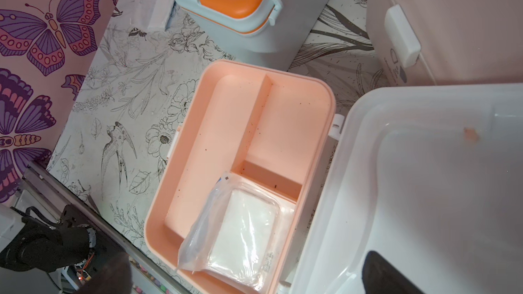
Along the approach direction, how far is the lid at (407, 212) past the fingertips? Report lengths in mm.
Still 68 millimeters.
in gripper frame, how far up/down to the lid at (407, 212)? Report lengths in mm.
Shift 37 millimeters down.
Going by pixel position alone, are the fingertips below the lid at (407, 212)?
Yes.
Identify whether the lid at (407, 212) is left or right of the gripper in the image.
I'd say right.
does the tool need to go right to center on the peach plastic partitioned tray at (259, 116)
yes
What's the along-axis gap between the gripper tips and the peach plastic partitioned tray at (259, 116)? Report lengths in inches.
7.2 inches forward.
